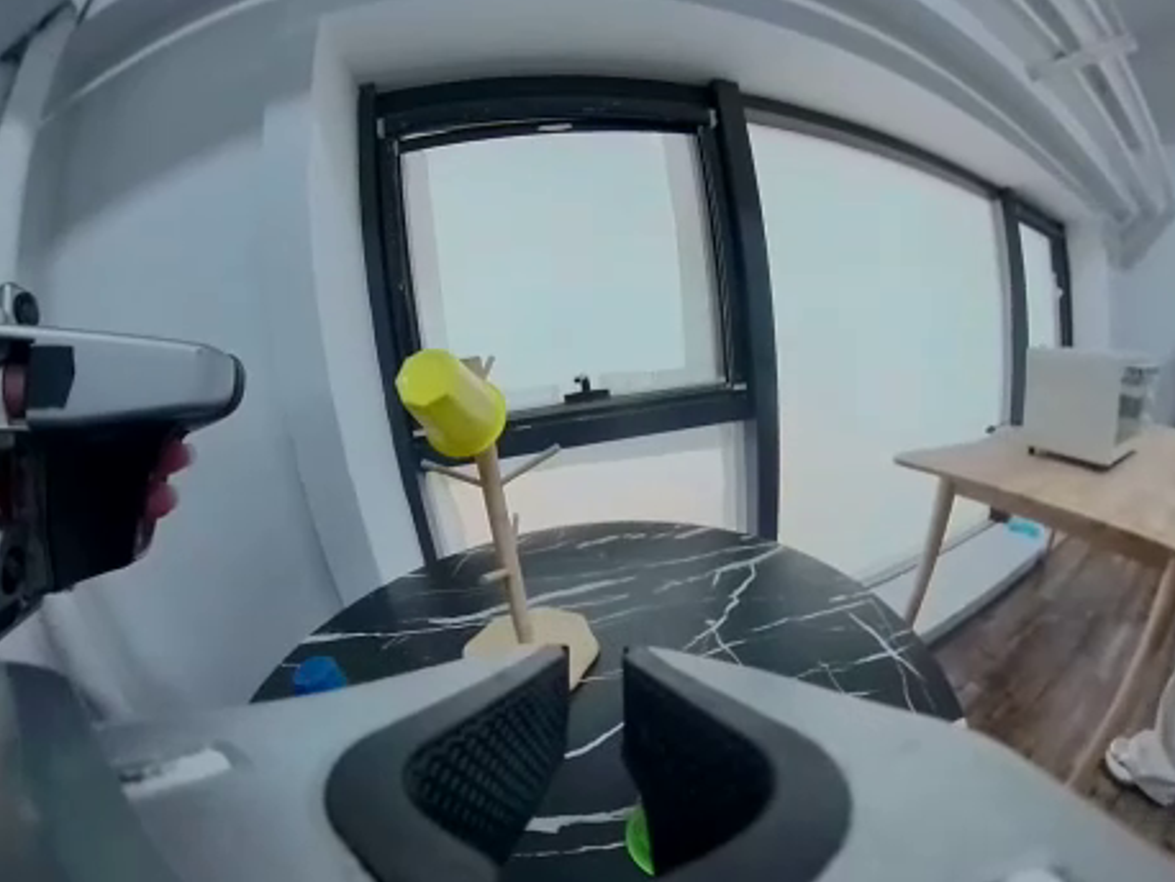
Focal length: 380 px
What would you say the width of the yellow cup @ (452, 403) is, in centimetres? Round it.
My estimate is 5 cm.
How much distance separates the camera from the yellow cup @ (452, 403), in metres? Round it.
0.26 m or so.
